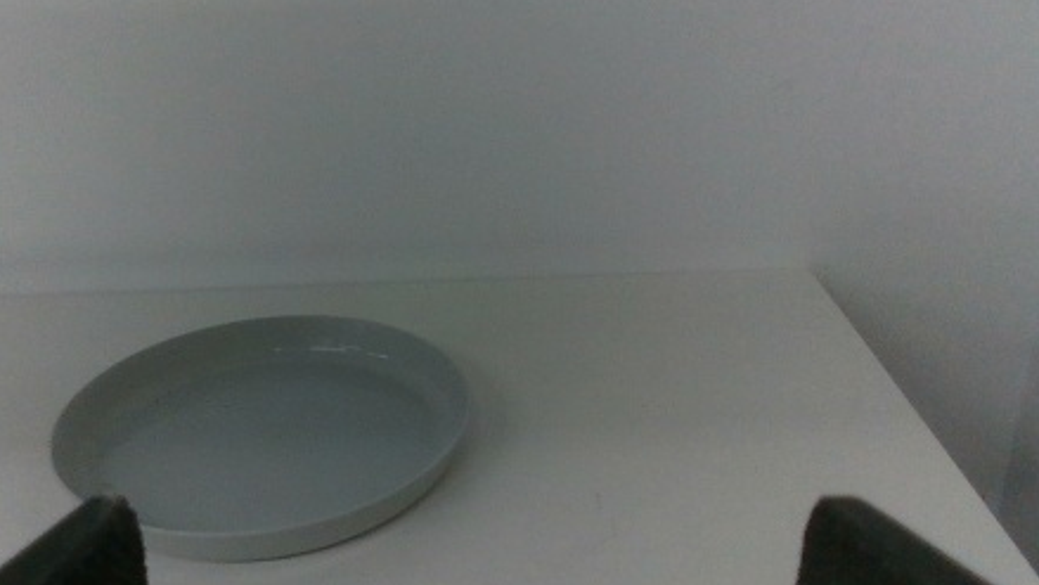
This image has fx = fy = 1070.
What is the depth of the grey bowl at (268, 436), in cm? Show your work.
Real size ≈ 18.3 cm
Edge pixels: (55, 469), (472, 409)
Size in pixels = √((472 - 55)² + (469 - 409)²) = 421 px
Depth = focal length × real size / size in pixels = 1070 × 18.3 / 421 = 46.5 cm
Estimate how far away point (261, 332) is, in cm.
56.4
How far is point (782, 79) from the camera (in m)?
0.606
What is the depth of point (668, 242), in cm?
65.1
